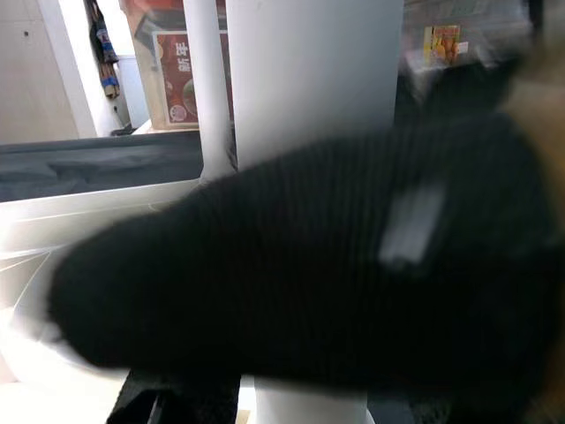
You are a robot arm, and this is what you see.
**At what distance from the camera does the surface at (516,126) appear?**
70 millimetres or so.

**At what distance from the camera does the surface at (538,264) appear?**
68 millimetres or so.

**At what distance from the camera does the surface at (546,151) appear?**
69 millimetres or so.

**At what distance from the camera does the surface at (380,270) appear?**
68 millimetres or so.

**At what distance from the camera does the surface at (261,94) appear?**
70 millimetres or so.

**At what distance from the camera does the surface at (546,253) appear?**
68 millimetres or so.

